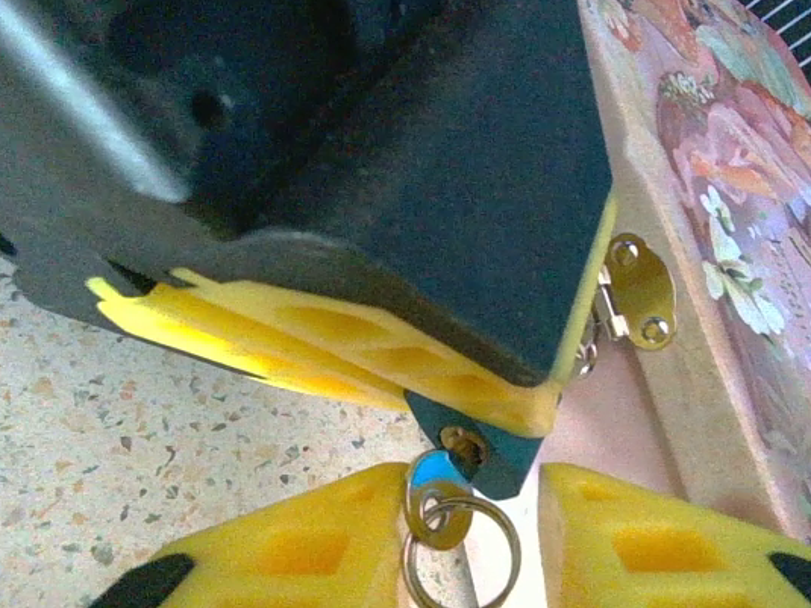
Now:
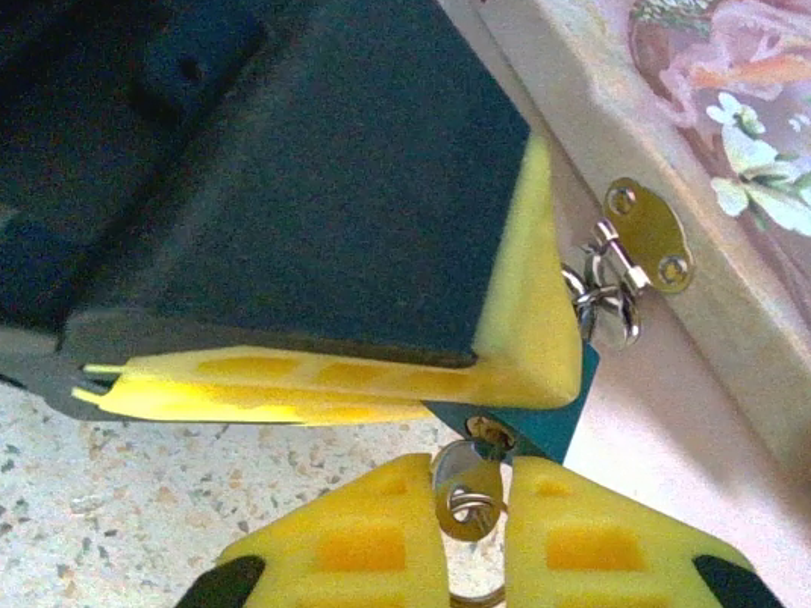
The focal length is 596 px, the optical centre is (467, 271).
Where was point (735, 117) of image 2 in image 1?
[717, 210]
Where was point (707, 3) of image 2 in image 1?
[706, 100]
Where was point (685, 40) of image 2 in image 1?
[691, 127]
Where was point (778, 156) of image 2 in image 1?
[741, 256]
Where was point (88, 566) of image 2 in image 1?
out of view
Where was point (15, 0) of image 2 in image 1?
out of view
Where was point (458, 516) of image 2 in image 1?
moved
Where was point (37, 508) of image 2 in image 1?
out of view
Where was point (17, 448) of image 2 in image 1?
out of view
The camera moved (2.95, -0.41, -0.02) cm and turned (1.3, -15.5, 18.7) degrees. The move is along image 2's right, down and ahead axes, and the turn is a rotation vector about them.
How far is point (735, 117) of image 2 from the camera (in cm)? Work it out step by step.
Same point in image 1: (717, 210)
Lens distortion: small
Corrected for the turn = (717, 210) rotated by (-1.3, 15.5, -18.7) degrees = (893, 96)
Shift in x = 893 - 735 = 158 px
Pixels from centre = 893 - 467 = 426 px
Depth = (focal length * move right - pixels from centre * move ahead) / shift = (596 * 2.95 - 426 * (-0.02)) / 158 = (1758.2 - (-8.52)) / 158 = 1766.72 / 158 = 11.2 cm
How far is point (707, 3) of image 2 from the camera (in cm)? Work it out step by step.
Same point in image 1: (706, 100)
Lens distortion: small
Corrected for the turn = (706, 100) rotated by (-1.3, 15.5, -18.7) degrees = (834, -15)
Shift in x = 834 - 707 = 127 px
Pixels from centre = 834 - 467 = 367 px
Depth = (focal length * move right - pixels from centre * move ahead) / shift = (596 * 2.95 - 367 * (-0.02)) / 127 = (1758.2 - (-7.34)) / 127 = 1765.54 / 127 = 13.9 cm
